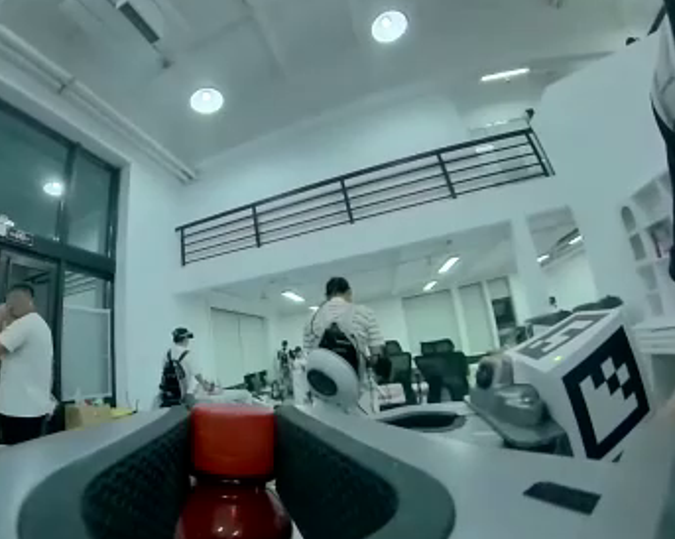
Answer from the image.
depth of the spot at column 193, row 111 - 4.96 meters
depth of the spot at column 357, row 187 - 4.96 meters
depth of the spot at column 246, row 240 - 5.03 meters
